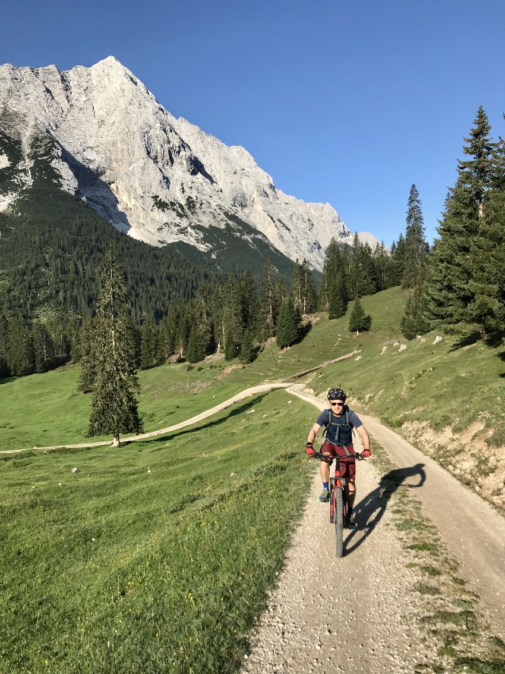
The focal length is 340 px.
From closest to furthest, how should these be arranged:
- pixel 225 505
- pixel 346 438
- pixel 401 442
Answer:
pixel 346 438, pixel 225 505, pixel 401 442

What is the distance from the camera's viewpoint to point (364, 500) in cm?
1243

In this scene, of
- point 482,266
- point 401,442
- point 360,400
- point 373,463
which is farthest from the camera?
point 360,400

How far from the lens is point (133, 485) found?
21.3m

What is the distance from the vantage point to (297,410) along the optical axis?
127 ft

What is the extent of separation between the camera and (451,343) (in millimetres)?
39156

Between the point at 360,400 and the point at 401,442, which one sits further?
the point at 360,400

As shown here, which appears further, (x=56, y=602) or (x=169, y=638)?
(x=56, y=602)

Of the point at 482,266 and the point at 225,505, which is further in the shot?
the point at 482,266

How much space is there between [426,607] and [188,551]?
6031 mm

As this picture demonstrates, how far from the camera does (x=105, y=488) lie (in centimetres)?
2097

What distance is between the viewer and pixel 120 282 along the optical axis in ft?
140

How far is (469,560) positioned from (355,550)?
8.77 feet

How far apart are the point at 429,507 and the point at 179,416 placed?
52.2m

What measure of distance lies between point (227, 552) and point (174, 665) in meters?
3.66

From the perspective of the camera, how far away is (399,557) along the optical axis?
337 inches

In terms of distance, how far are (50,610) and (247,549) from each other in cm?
567

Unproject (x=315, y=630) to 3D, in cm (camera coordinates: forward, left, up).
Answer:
(627, -115, -537)

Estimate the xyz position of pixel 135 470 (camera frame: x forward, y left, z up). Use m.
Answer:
(25.78, 8.84, -10.03)

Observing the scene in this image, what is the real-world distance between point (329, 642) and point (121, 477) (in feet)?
68.5

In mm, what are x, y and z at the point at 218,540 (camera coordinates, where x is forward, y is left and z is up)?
(9898, 971, -5880)

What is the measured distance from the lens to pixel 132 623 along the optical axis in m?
7.02

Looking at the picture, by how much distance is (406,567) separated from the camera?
319 inches
